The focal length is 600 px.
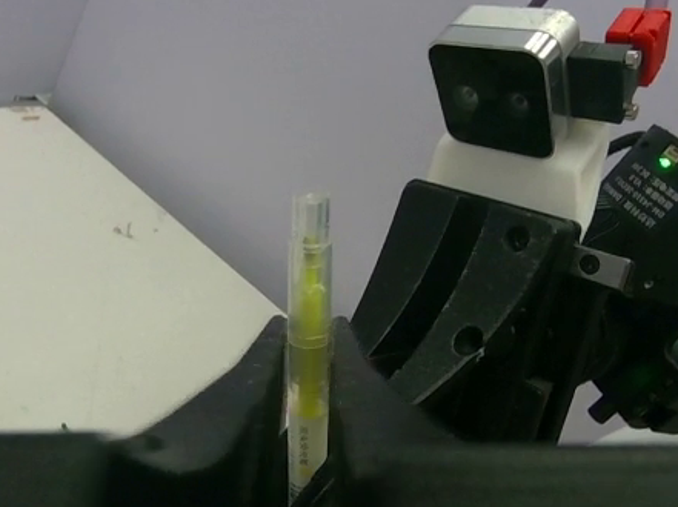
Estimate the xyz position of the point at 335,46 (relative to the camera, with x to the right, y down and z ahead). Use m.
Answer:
(-0.004, -0.250, 0.727)

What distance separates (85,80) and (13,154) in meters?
0.20

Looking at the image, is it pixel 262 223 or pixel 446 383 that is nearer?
pixel 446 383

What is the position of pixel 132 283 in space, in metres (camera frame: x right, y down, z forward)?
(-0.227, 0.033, 0.658)

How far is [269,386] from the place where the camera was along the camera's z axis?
103mm

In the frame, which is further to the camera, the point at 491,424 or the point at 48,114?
the point at 48,114

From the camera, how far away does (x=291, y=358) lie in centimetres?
13.9

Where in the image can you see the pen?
(309,272)

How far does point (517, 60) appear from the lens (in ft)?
0.57

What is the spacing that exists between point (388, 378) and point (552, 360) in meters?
0.06

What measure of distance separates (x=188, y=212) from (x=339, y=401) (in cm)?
79.3

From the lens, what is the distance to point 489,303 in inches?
6.63

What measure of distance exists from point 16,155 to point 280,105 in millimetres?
328

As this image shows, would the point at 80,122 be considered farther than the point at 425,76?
Yes

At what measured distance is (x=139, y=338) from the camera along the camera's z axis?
23.53 inches

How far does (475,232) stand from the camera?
7.60 inches

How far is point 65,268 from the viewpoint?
2.028 ft

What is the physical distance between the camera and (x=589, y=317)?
0.18 m
